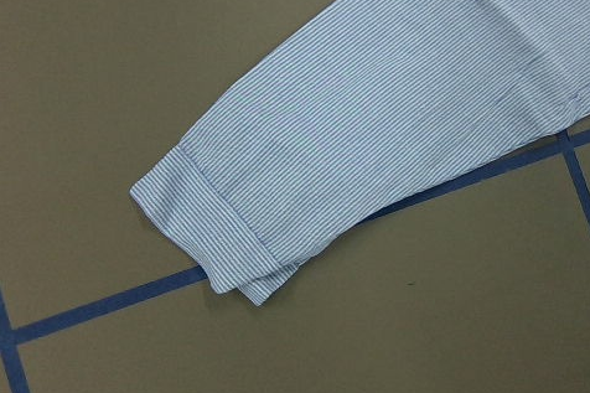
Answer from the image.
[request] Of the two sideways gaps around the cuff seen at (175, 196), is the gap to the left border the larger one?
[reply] no
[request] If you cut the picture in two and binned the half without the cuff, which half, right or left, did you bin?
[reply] right
